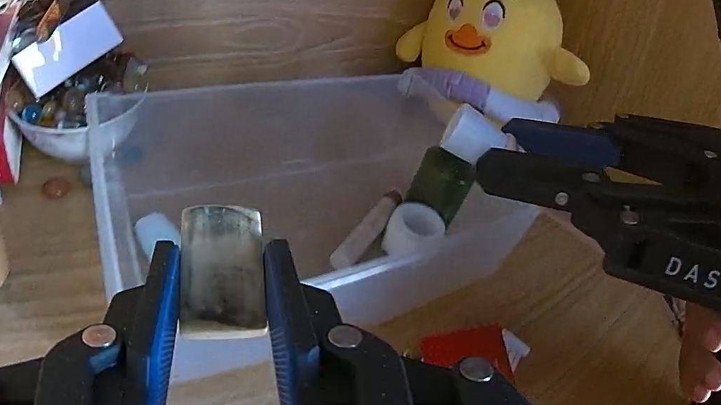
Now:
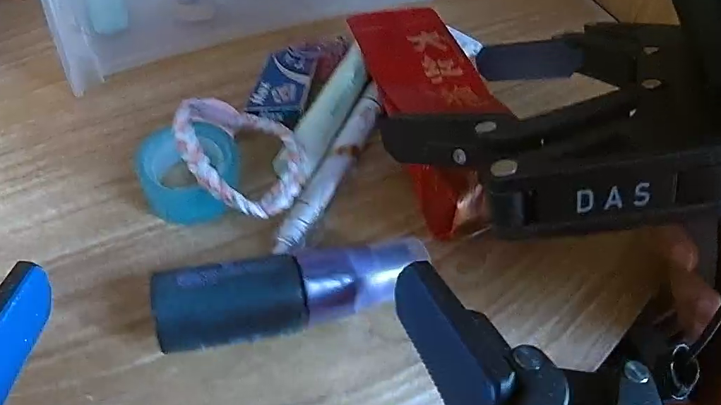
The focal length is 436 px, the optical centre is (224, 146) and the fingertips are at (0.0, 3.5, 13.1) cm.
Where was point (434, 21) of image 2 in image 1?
[498, 342]
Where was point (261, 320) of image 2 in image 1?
out of view
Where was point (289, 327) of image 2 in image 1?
out of view
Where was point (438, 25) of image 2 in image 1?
[499, 346]
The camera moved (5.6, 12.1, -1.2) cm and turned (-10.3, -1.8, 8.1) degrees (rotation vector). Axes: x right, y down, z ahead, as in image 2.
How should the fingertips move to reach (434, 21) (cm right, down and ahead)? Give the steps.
In image 1: (498, 342)
Lens distortion: too large to triangulate
Depth by eye ≈ 20.7 cm
Right of the camera ≈ 11.3 cm
Down from the camera ≈ -6.7 cm
From the fingertips = (right, down, depth) − fingertips = (11.3, -6.7, 20.7) − (0.0, 3.5, 13.1) = (11.3, -10.2, 7.6) cm
Would the fingertips close on that exact spot? no
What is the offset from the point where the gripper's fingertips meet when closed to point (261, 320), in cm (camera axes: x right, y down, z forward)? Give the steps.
In image 1: out of view, so can't triangulate
Depth by eye ≈ 11.6 cm
Right of the camera ≈ 1.1 cm
Down from the camera ≈ 4.9 cm
From the fingertips = (right, down, depth) − fingertips = (1.1, 4.9, 11.6) − (0.0, 3.5, 13.1) = (1.1, 1.4, -1.5) cm
Would the fingertips close on that exact spot? maybe
